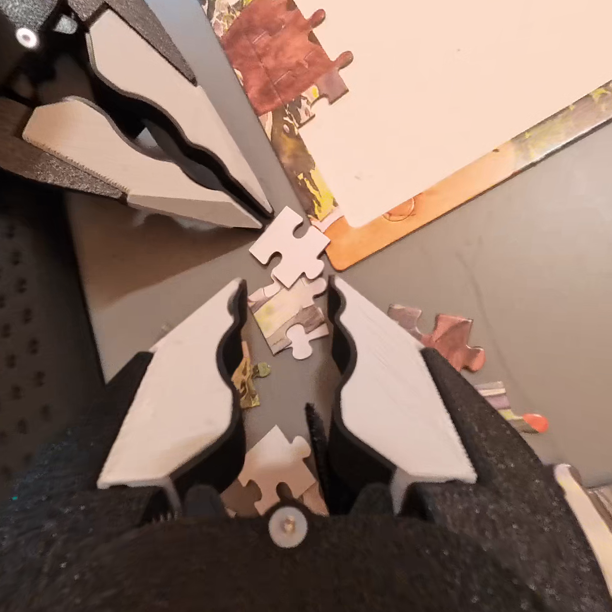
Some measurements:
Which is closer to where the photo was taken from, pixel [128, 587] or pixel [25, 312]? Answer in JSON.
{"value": "pixel [128, 587]"}
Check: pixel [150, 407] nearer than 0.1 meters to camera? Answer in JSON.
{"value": true}
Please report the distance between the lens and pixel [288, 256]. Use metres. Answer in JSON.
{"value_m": 0.173}
